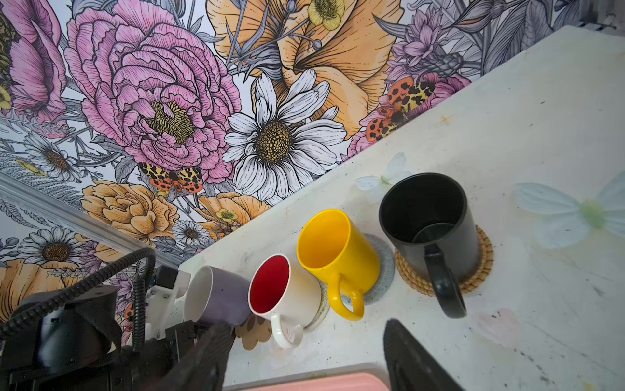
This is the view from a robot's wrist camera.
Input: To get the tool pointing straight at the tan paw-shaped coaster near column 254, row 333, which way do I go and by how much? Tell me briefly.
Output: Shift 9.0 centimeters to the left and 28.0 centimeters down.
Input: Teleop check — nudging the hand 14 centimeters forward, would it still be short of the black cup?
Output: Yep
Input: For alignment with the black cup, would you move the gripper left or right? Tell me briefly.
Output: Right, I think.
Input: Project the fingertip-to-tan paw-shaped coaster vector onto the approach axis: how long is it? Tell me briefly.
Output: Something like 19.7 centimeters.
